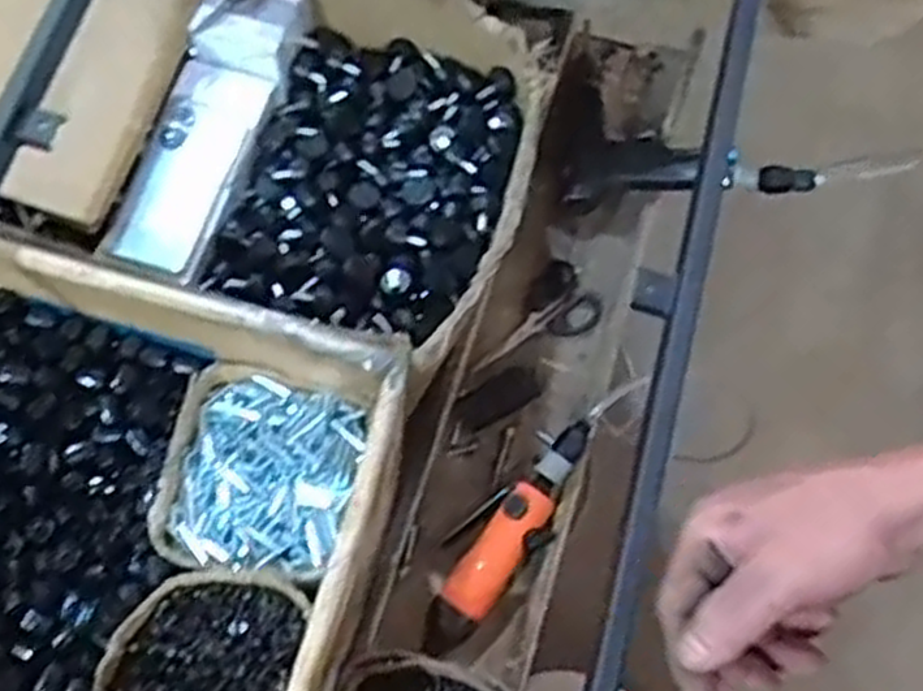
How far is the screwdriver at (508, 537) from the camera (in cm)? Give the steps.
Opposite edges: (590, 419), (427, 654)
Real size parallel to the image plane ≈ 23.1 cm
Size in the image = √((590 - 427)² + (654 - 419)²) = 286 px
Focal length ≈ 1000 px
Depth = focal length × real size / size in the image = 1000 × 23.1 / 286 = 80.8 cm
